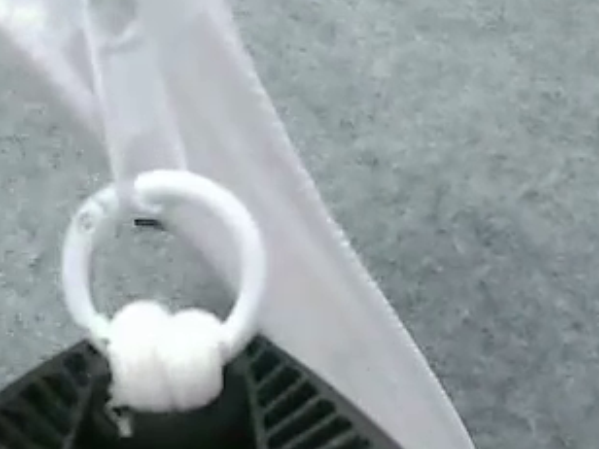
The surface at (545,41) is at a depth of 384 mm.
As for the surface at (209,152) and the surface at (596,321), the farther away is the surface at (596,321).
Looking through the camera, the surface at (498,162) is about 346 mm away.
